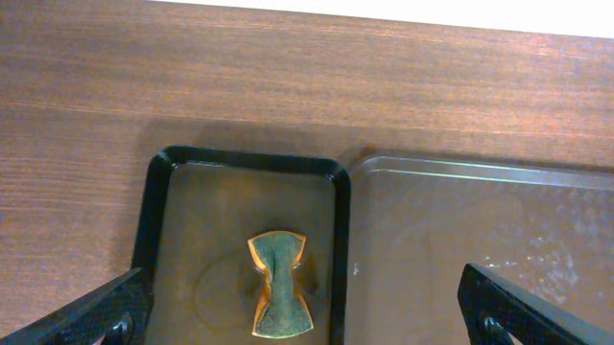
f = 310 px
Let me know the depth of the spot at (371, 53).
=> 38.6 cm
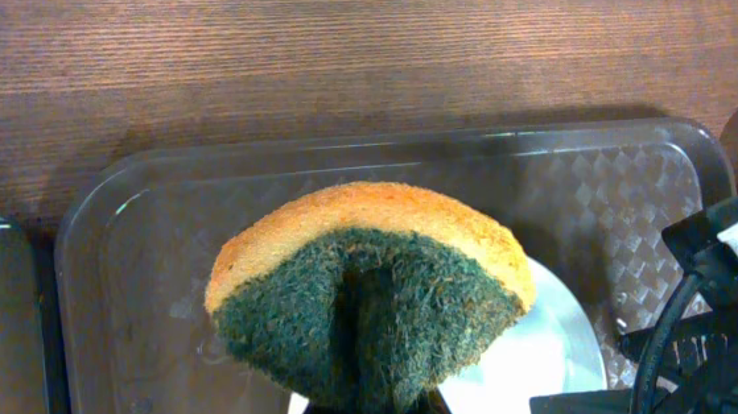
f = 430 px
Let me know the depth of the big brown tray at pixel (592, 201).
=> 28.3 cm
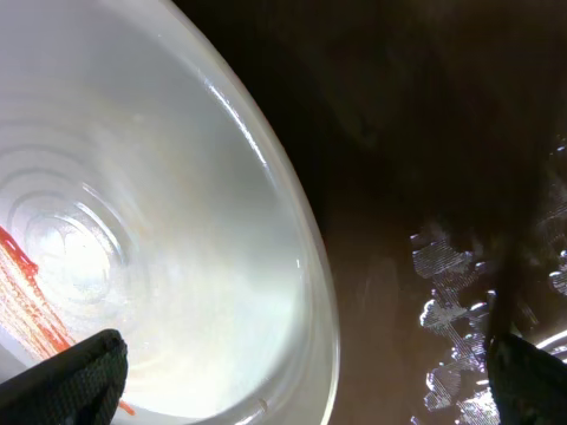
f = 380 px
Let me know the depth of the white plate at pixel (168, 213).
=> 11.6 cm
